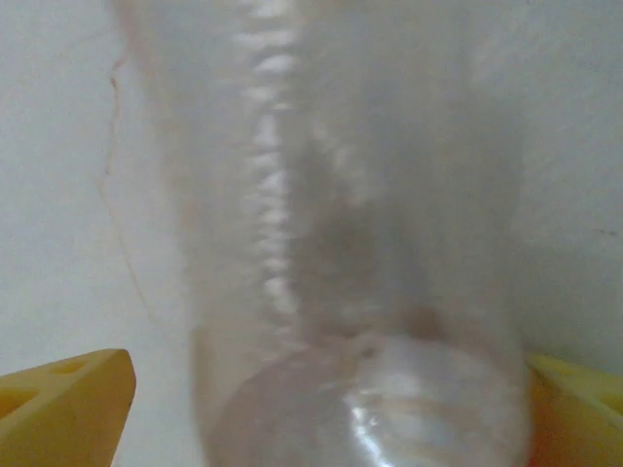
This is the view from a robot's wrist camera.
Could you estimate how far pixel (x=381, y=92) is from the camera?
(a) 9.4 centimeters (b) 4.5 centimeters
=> (a)
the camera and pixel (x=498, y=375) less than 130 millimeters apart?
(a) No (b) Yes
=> (b)
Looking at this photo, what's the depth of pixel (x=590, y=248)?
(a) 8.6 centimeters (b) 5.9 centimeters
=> (a)
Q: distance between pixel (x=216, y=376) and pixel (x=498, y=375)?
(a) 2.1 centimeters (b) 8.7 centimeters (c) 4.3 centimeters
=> (b)
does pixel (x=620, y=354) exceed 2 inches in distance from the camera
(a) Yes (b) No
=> (a)
